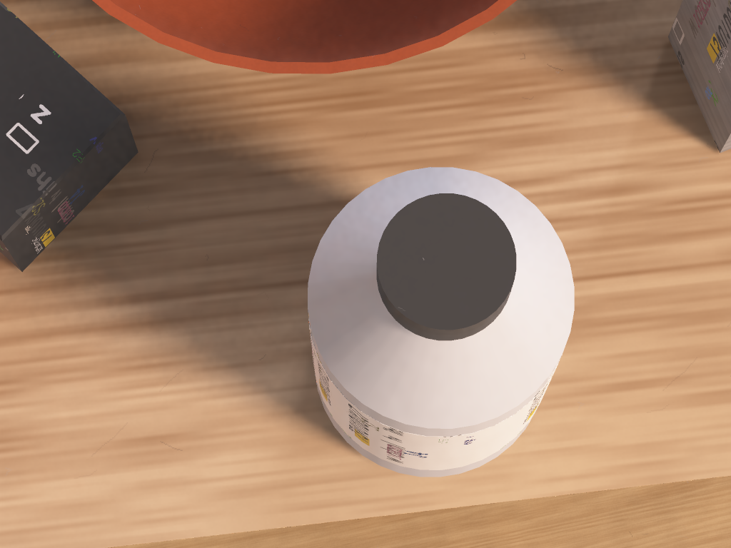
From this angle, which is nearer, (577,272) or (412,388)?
(412,388)

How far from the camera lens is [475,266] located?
0.53m

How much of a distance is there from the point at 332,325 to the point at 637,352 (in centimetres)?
12.4

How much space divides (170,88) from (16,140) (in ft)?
0.19

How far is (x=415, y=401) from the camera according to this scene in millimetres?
560

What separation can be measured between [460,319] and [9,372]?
0.560 ft

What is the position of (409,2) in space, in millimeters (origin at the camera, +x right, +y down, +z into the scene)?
(12, -72, 660)

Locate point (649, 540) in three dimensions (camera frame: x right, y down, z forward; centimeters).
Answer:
(15.7, 14.8, 138.3)

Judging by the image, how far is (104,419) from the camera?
2.148 feet

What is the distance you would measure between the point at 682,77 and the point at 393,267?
0.557 ft

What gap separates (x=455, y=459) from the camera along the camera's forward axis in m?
0.62

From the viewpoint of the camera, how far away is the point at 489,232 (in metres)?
0.54

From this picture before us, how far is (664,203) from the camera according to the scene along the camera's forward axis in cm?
66.7

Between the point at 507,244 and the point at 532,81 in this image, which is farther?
the point at 532,81

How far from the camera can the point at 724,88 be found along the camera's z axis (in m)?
0.64

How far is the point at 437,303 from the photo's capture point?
0.53 m

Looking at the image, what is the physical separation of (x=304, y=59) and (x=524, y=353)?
0.374 feet

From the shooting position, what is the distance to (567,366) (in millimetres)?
658

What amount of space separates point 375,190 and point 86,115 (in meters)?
0.10

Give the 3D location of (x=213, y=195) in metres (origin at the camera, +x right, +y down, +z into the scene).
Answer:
(-0.041, -0.021, 0.667)
